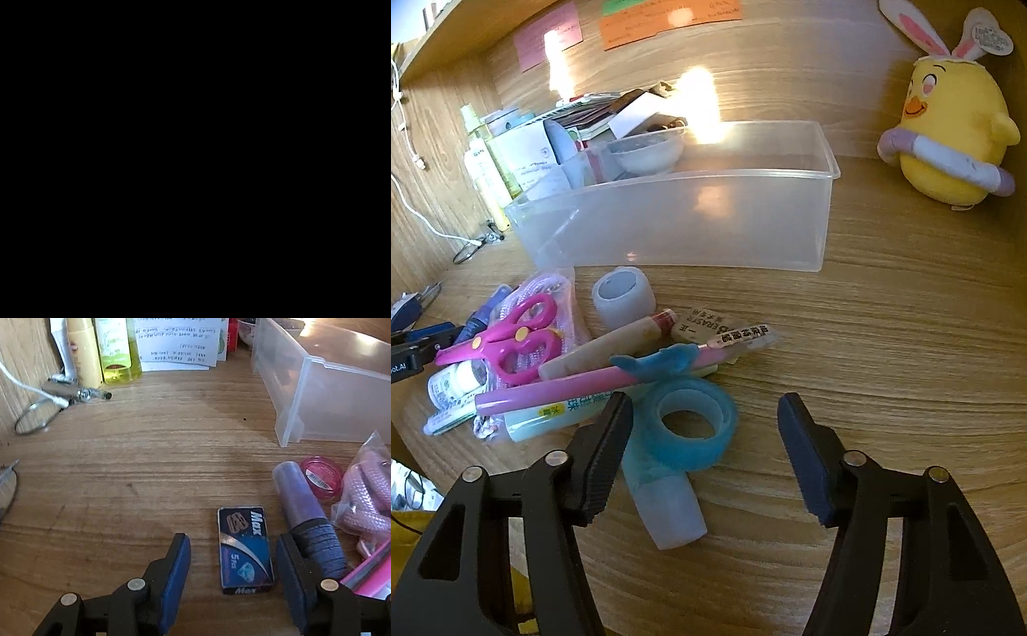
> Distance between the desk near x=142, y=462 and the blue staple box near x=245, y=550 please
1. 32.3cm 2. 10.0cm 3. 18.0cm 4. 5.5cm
2
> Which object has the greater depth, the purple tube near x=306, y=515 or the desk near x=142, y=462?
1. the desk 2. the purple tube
1
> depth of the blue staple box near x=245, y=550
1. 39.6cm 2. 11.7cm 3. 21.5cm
2
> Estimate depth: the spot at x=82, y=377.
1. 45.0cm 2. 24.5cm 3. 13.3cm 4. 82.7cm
2
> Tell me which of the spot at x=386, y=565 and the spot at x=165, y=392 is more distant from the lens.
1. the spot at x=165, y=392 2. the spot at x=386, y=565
1
